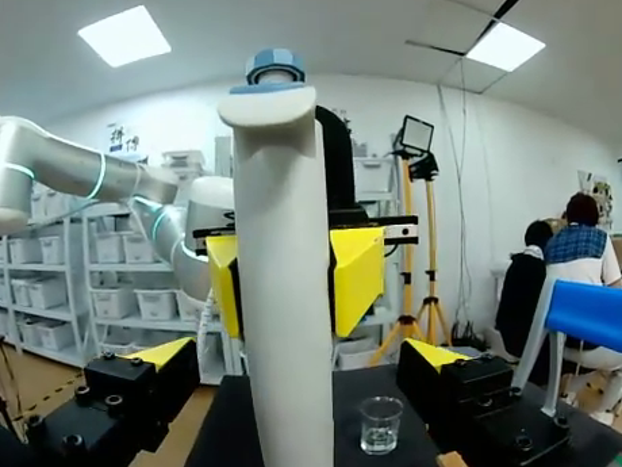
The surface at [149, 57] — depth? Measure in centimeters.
177.1 centimeters
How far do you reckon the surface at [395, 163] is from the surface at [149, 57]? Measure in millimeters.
2158 millimeters
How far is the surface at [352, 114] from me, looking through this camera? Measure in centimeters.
241.5 centimeters
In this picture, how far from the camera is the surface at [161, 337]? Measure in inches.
75.2 inches
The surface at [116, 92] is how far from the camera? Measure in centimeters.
212.9 centimeters
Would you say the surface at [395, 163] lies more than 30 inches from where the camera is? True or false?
true
